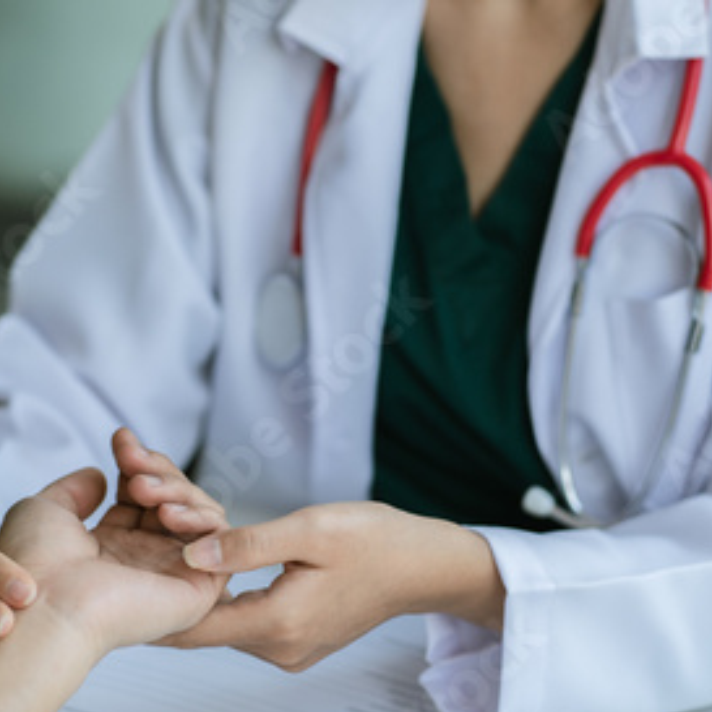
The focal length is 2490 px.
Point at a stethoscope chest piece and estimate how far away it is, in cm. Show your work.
Pixel: (282, 322)
Edges: (280, 369), (282, 272)
Apparent span = sqrt((282 - 280)^2 + (369 - 272)^2) = 97 px
Real span ≈ 5.9 cm
Depth = focal length * real span / apparent span = 2490 * 5.9 / 97 = 151.5 cm
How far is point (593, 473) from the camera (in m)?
1.46
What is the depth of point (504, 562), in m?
1.32
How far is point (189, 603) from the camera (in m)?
1.24
